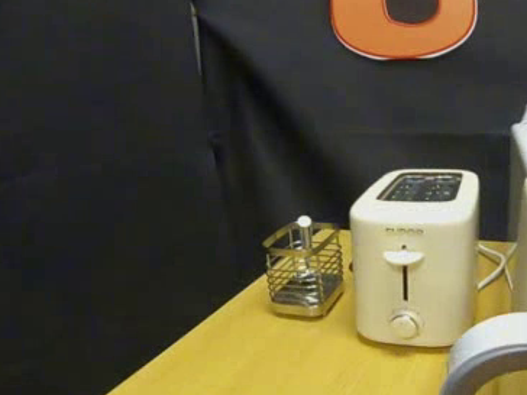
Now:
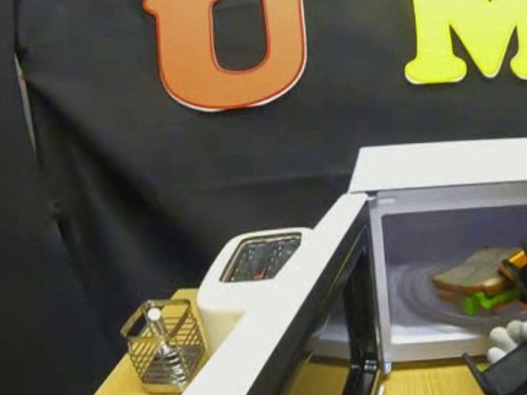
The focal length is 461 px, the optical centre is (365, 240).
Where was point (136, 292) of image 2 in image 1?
[282, 219]
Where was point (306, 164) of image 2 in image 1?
[468, 121]
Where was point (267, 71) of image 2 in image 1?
[437, 26]
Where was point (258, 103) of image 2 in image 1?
[427, 55]
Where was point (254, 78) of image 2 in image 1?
[424, 32]
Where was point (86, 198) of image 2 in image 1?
[244, 134]
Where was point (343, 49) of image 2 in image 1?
[513, 14]
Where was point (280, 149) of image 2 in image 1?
[444, 104]
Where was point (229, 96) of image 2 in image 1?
[399, 46]
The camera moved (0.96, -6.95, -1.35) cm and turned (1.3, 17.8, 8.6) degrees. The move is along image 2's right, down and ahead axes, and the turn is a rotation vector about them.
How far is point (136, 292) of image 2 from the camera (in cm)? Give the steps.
Match in image 1: (282, 219)
Lens distortion: too large to triangulate
Depth ≈ 82.5 cm
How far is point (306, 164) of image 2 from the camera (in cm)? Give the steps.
Match in image 1: (468, 121)
Lens distortion: too large to triangulate
Depth ≈ 79.3 cm
